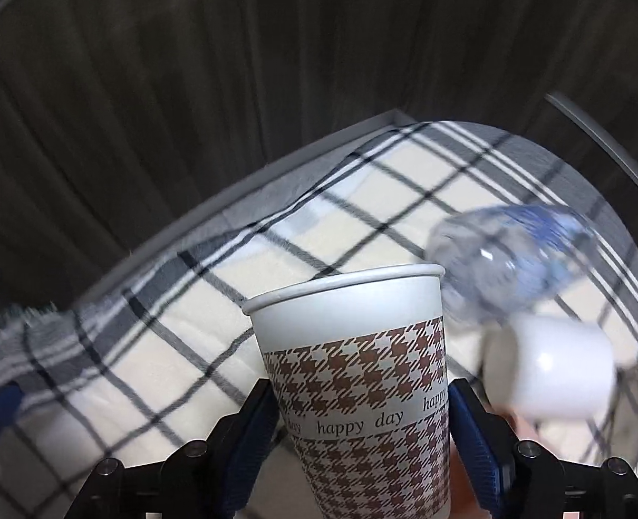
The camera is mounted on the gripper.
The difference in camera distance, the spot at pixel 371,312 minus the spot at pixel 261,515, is -6.7 cm.
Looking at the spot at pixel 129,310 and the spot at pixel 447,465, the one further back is the spot at pixel 129,310.
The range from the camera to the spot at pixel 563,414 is 12.4 cm.
